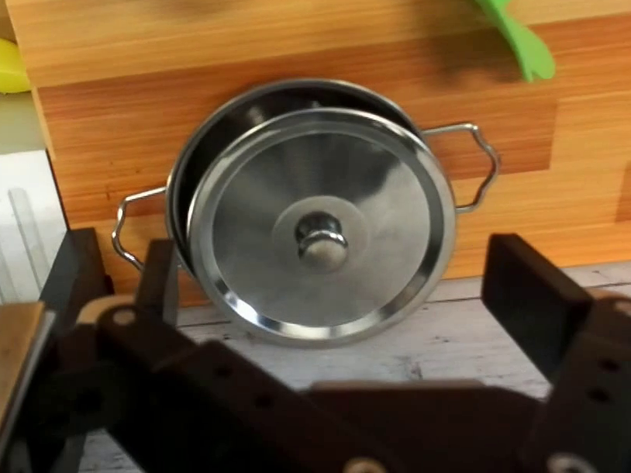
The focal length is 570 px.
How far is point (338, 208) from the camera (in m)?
0.200
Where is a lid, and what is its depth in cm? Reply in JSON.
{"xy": [321, 229], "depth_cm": 19.8}
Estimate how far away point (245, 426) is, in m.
0.077
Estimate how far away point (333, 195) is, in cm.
19.8
